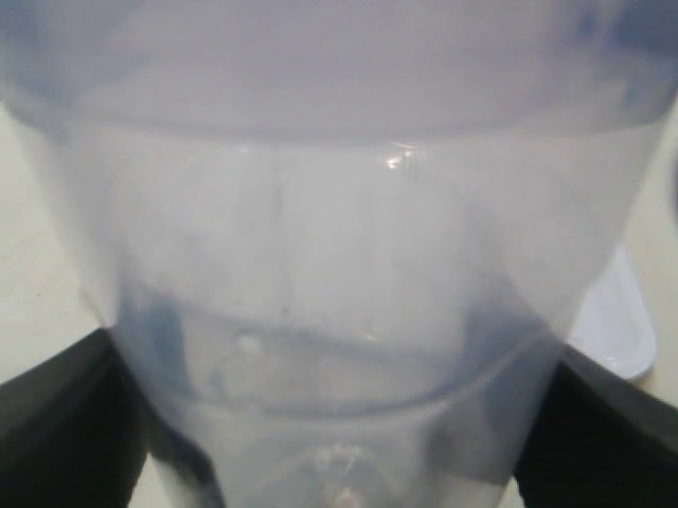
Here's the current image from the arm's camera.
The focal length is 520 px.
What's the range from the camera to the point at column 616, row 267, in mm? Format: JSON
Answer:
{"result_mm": 257}
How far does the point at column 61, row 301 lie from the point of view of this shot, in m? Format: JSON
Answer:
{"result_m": 0.243}
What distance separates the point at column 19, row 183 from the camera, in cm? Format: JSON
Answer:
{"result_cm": 33.5}
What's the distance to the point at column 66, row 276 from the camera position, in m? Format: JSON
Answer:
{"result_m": 0.258}
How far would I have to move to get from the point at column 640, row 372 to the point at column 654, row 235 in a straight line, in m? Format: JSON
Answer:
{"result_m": 0.105}
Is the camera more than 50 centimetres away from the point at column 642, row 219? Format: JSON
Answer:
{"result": false}
